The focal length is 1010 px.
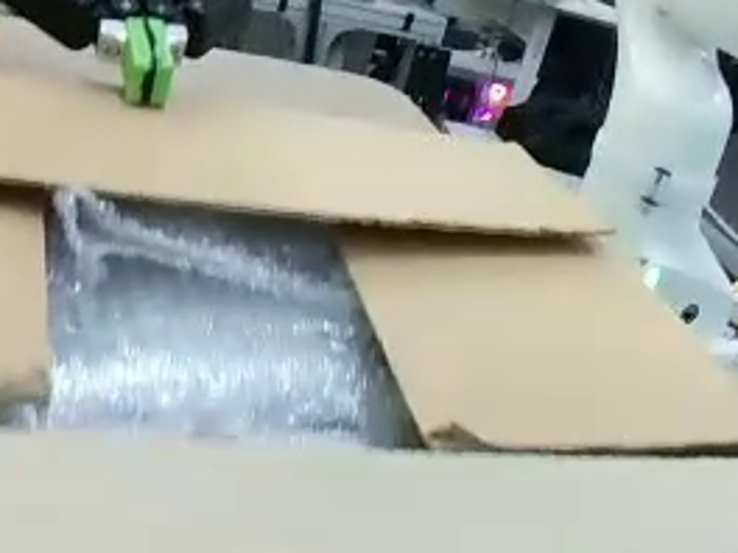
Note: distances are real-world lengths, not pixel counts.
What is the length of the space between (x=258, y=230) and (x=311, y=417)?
2.80 inches

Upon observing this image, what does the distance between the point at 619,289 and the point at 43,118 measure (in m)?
0.233

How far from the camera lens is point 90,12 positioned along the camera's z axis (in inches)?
16.84

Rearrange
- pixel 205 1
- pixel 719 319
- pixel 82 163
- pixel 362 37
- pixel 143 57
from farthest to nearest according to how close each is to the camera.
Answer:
pixel 362 37
pixel 719 319
pixel 205 1
pixel 143 57
pixel 82 163

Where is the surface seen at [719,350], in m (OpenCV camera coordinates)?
(0.337, 0.068, 0.930)

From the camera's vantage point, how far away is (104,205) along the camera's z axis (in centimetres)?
32.5

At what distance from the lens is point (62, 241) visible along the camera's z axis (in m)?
0.307

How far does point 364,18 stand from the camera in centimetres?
220.0

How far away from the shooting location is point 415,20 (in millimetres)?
2239

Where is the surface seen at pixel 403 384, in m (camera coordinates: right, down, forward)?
(0.010, 0.031, 0.293)

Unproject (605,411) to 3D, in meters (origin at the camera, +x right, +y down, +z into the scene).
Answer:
(0.073, 0.041, 0.304)

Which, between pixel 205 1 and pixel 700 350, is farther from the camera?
pixel 205 1

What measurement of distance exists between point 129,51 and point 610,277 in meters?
0.219

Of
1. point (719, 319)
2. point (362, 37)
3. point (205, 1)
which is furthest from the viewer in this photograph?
point (362, 37)

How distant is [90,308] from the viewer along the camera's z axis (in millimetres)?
300

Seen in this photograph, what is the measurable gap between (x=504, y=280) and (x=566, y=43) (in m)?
2.309

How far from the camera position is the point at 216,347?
314 mm

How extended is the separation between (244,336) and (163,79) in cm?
14.8

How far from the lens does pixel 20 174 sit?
0.317 meters

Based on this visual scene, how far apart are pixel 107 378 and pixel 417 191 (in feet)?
0.527

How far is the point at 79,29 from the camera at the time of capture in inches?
16.94

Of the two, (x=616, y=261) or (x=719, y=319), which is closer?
(x=616, y=261)

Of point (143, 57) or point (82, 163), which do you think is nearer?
point (82, 163)
